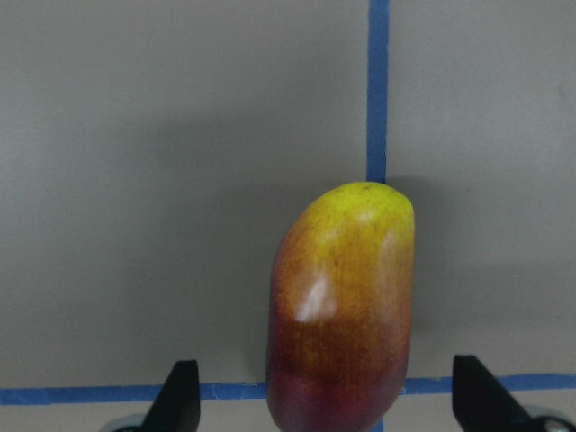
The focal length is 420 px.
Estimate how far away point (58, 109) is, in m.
0.200
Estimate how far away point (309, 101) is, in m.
0.199
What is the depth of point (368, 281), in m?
0.163
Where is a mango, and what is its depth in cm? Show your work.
Pixel: (340, 283)
Edges: (269, 304), (410, 310)
Size in the image = √((410 - 269)² + (310 - 304)²) = 141 px
Actual size ≈ 5.9 cm
Depth = focal length · actual size / size in the image = 420 · 5.9 / 141 = 17.6 cm
